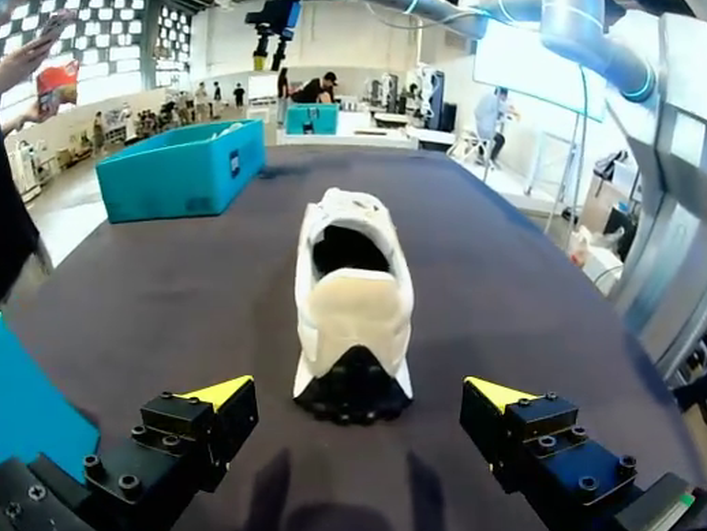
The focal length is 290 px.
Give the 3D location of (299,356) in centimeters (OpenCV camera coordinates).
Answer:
(-4.9, 8.2, 24.8)

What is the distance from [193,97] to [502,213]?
24.379 ft

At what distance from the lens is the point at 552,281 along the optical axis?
365mm

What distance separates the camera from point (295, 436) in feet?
0.604

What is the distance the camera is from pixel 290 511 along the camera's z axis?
0.134 m

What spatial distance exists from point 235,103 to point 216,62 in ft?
4.105

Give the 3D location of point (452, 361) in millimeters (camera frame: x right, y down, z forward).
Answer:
(93, 89, 249)

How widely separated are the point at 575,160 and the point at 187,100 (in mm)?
7650

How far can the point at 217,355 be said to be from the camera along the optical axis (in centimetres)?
23.9

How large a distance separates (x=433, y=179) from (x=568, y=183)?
123.38 inches

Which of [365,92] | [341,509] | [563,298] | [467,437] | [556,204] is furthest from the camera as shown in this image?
[365,92]

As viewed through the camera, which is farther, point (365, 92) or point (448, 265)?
point (365, 92)

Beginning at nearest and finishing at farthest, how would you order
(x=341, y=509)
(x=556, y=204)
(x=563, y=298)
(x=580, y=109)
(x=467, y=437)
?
(x=341, y=509) → (x=467, y=437) → (x=563, y=298) → (x=580, y=109) → (x=556, y=204)

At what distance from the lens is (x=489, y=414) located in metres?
0.083

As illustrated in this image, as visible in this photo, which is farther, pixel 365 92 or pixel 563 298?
pixel 365 92

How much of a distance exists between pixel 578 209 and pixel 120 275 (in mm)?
4013

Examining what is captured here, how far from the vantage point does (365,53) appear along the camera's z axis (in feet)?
16.803

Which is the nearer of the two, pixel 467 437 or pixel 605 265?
pixel 467 437

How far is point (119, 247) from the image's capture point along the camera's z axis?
384mm

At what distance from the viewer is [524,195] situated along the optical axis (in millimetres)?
2755

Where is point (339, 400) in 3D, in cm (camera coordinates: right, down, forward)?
(-1.0, 9.3, 18.4)

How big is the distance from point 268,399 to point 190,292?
178 mm

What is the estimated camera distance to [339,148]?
98.8cm
